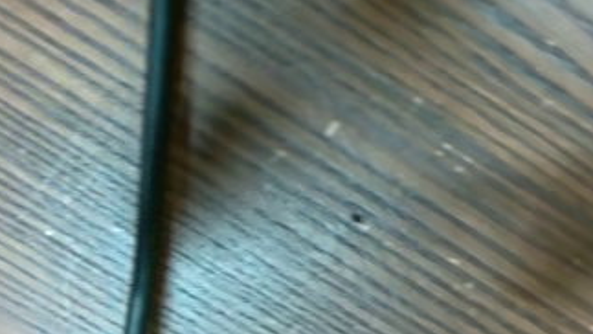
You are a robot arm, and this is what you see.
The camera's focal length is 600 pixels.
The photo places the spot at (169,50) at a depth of 95 millimeters.
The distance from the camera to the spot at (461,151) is 96 millimeters.
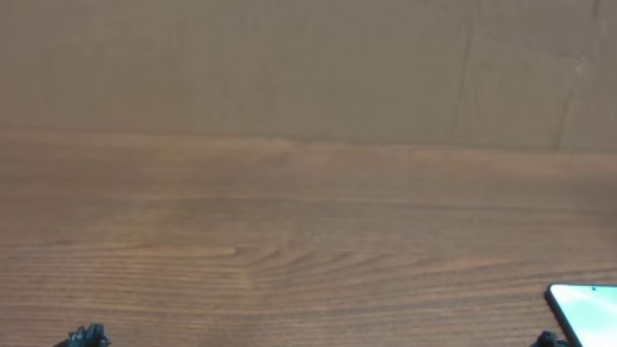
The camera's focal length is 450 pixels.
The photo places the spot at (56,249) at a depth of 397 millimeters.
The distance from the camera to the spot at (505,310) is 335 millimeters.
